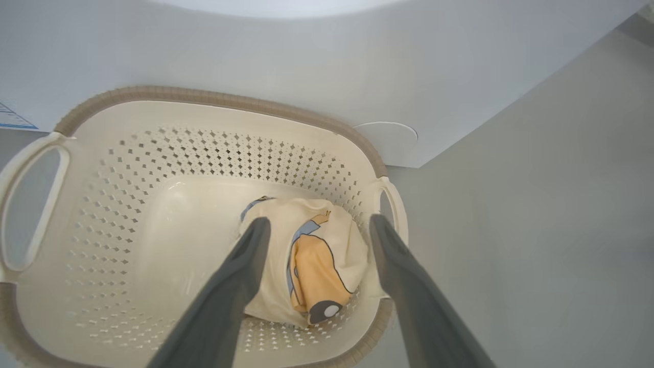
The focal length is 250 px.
**Question:** How much distance separates the camera from the spot at (238,216)?
a: 34 cm
b: 66 cm
**Answer:** a

**Question:** From where the camera sits, does the cream garment at pixel (317,255) lie nearer than the spot at (514,320)?
a: Yes
b: No
**Answer:** a

**Question:** How far do you reckon the spot at (238,216) is from the cream garment at pixel (317,255)?
a: 15 cm
b: 7 cm
c: 5 cm
d: 10 cm
**Answer:** a

**Question:** What's the depth to the spot at (553,240)?
a: 43 cm
b: 22 cm
c: 84 cm
**Answer:** a

